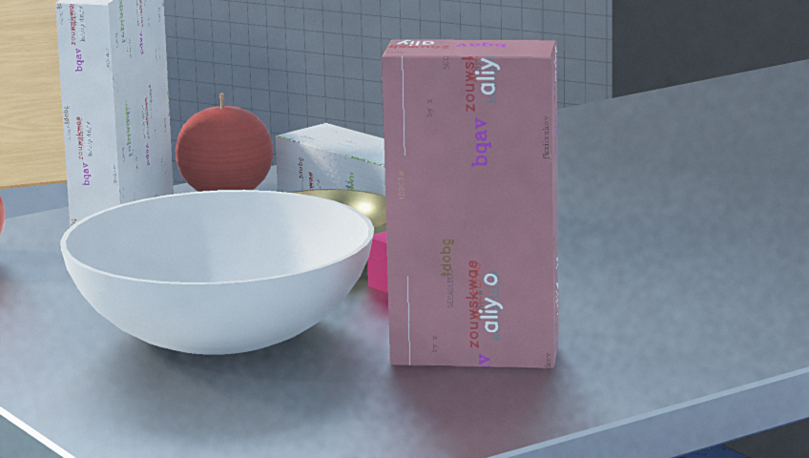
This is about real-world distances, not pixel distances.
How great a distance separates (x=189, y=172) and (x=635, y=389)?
44.6cm

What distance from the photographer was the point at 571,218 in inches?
65.00

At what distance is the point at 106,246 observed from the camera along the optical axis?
1.485 m

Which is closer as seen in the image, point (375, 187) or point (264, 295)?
point (264, 295)

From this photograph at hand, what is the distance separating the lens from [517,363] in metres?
1.388

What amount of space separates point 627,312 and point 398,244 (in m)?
0.167

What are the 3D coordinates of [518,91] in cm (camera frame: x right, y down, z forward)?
(6.0, -7.2, 134.3)

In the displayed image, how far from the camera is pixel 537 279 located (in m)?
1.372

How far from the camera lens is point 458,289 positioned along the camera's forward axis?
138.0 centimetres

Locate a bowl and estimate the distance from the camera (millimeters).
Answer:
(217, 254), 1518 millimeters

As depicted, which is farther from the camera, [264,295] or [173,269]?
[173,269]

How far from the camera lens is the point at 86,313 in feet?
4.901

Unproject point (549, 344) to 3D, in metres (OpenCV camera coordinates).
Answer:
(0.078, 0.063, 1.383)

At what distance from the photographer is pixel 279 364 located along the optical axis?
55.25 inches

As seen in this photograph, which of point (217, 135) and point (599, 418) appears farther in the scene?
point (217, 135)

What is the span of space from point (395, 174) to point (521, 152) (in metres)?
0.069

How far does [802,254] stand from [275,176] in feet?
1.269

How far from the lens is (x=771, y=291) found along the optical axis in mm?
1502
